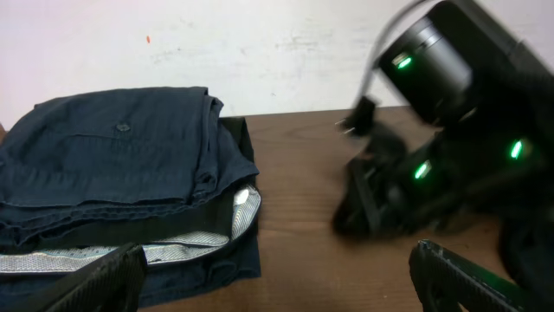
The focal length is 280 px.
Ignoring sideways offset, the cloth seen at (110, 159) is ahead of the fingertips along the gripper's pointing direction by 18.8 cm.
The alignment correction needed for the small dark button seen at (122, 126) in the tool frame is 18.0 cm to the left and 3.9 cm down.
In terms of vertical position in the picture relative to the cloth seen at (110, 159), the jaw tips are further down.
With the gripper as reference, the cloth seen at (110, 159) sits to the left.
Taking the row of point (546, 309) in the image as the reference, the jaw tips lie above it.
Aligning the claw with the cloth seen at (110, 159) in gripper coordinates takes 17.5 cm to the left and 5.9 cm down.
